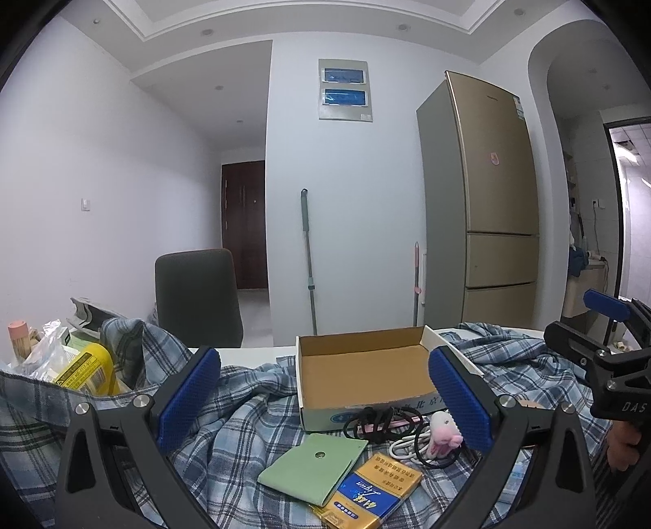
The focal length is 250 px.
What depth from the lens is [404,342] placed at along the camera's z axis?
1.443 feet

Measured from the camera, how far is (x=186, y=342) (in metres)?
0.957

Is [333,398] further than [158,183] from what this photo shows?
No

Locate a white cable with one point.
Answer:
(401, 446)

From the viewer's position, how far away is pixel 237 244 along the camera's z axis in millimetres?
3974

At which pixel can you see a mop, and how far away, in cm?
[309, 261], 142.9 cm

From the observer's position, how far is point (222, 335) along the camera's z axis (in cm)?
106.3

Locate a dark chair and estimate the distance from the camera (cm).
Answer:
(197,297), 94.3 cm

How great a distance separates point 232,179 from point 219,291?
3460 mm

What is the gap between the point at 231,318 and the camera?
1088 millimetres

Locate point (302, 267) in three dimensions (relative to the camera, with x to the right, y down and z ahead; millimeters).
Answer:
(-129, -42, 1445)

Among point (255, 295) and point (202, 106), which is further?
point (255, 295)

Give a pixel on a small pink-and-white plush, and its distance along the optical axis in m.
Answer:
[444, 433], 0.182 m

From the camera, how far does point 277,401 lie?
0.310 m

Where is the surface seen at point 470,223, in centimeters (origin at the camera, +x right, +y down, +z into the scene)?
(63.6, -22.5, 94.4)

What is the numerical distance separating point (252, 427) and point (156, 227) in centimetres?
250.7

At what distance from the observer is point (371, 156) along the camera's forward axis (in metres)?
1.361

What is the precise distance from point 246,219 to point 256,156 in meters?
1.094

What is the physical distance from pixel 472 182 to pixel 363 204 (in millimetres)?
654

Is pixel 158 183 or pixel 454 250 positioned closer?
pixel 454 250

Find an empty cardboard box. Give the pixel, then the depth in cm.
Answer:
[362,366], 38.6 cm

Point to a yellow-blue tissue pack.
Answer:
(374,492)

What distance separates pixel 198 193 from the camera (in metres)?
3.017
